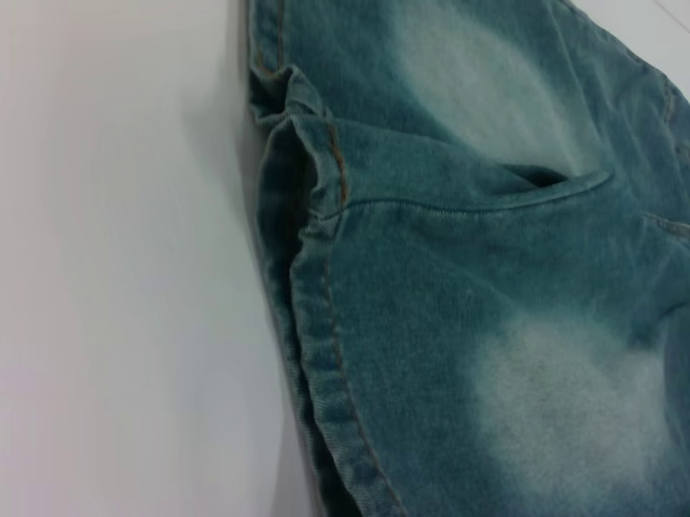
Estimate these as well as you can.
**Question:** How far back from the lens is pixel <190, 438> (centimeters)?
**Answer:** The depth is 17.9 cm.

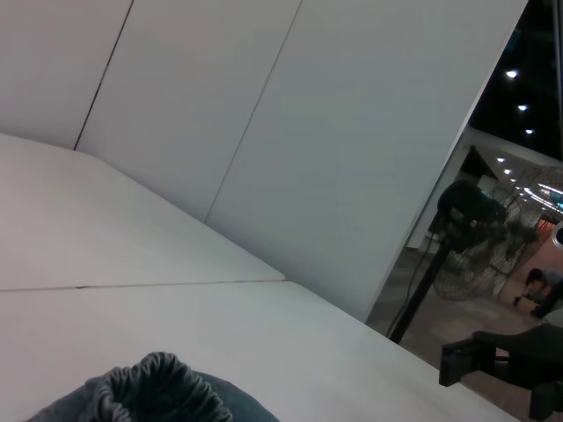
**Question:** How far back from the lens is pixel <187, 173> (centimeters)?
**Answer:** The depth is 110.3 cm.

